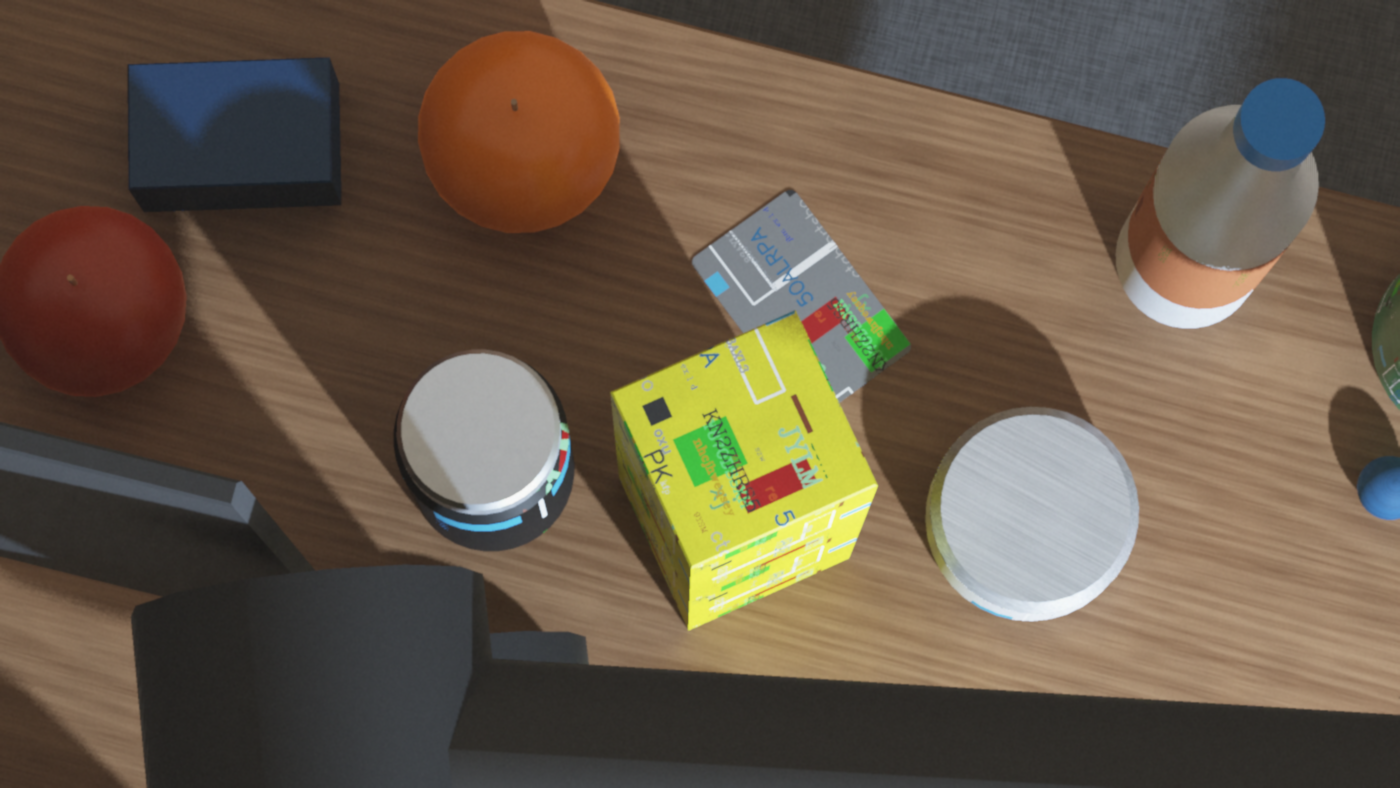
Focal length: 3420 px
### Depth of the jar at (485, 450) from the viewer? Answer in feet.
4.3 ft

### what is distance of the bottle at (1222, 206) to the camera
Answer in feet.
4.2 ft

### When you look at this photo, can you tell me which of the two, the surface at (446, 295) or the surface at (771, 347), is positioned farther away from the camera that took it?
the surface at (446, 295)

